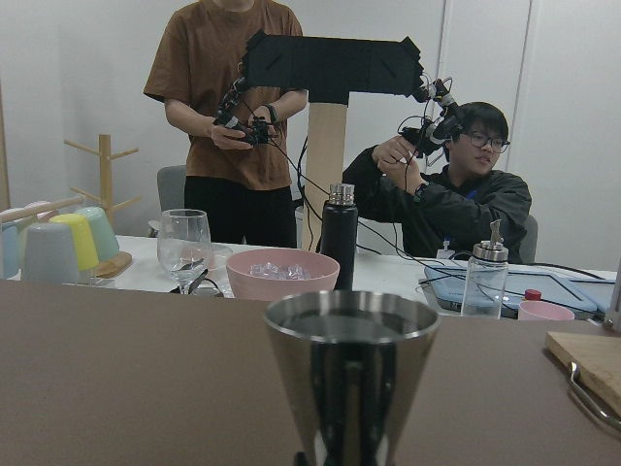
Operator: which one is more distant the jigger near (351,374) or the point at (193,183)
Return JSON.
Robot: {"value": "point at (193,183)"}
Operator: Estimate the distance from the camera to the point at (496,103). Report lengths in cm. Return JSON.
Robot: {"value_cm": 239.5}
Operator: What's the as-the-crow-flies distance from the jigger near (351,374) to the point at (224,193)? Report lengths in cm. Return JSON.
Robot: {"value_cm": 139.8}
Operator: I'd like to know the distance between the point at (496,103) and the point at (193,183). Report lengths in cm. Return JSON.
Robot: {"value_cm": 170.4}
